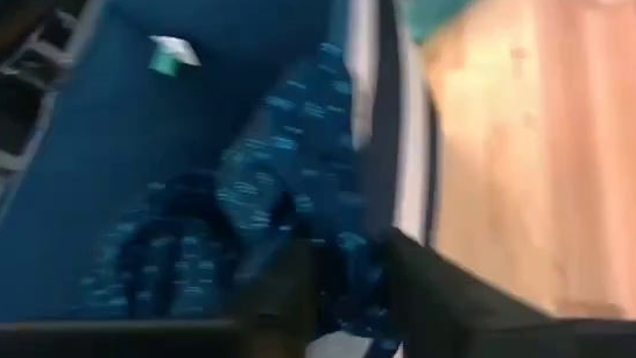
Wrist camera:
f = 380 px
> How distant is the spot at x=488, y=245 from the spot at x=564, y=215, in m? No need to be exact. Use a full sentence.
The distance of the spot at x=564, y=215 from the spot at x=488, y=245 is about 0.06 meters.
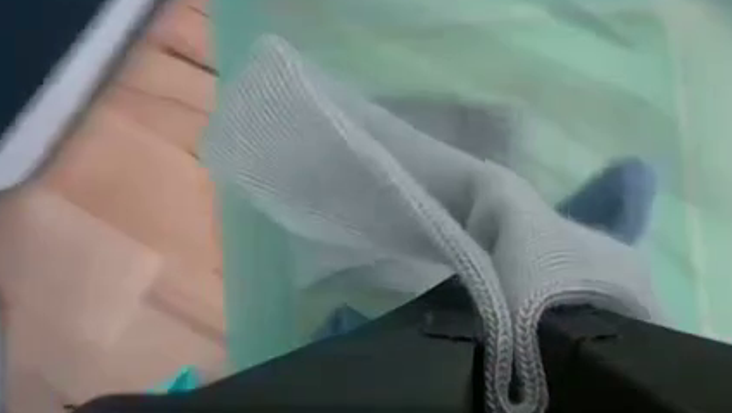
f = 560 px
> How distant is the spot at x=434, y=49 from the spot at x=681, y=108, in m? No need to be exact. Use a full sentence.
The distance of the spot at x=681, y=108 from the spot at x=434, y=49 is about 0.11 meters.
